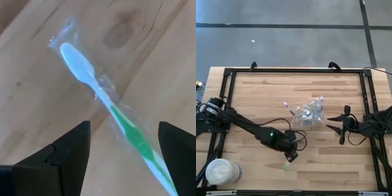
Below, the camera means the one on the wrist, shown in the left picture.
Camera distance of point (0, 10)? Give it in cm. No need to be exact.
It's 13 centimeters away.
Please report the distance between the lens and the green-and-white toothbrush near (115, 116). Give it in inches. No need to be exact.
The camera is 6 inches from the green-and-white toothbrush near (115, 116).
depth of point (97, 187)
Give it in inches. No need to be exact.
Roughly 6 inches from the viewpoint.
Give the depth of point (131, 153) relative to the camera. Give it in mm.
It's about 150 millimeters away.
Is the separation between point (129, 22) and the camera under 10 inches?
Yep.
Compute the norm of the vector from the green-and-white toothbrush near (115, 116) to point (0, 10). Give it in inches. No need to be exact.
Looks like 5 inches.
